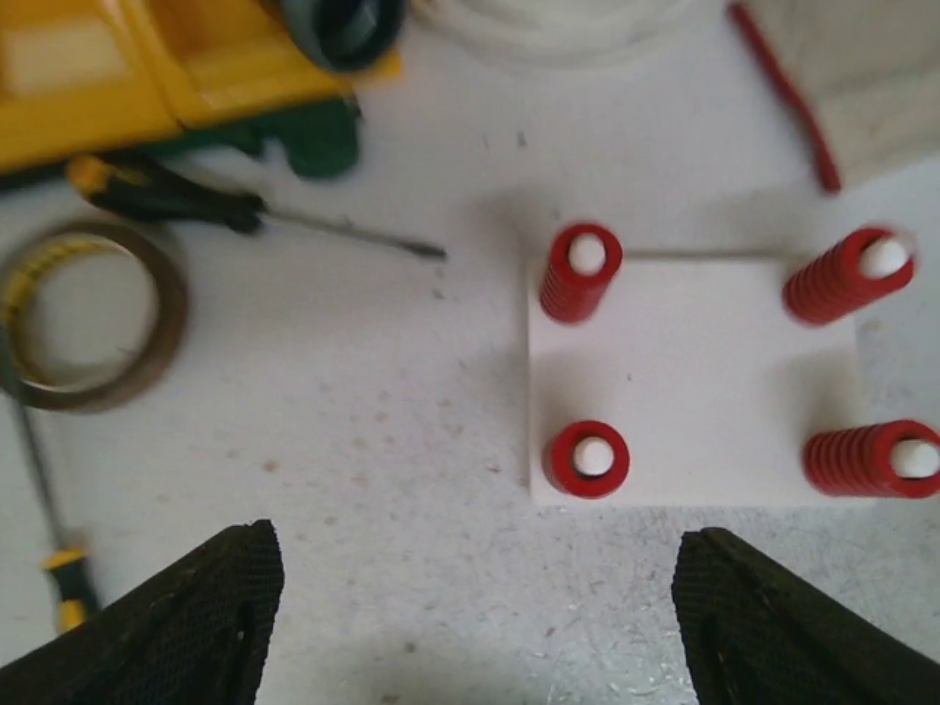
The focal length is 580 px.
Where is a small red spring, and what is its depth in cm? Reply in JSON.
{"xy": [573, 290], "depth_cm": 23.5}
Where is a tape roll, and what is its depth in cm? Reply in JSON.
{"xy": [66, 243], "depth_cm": 29.4}
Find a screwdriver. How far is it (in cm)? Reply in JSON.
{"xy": [125, 184], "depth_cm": 28.8}
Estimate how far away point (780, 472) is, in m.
0.279
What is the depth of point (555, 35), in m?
0.334
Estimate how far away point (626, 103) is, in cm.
32.5
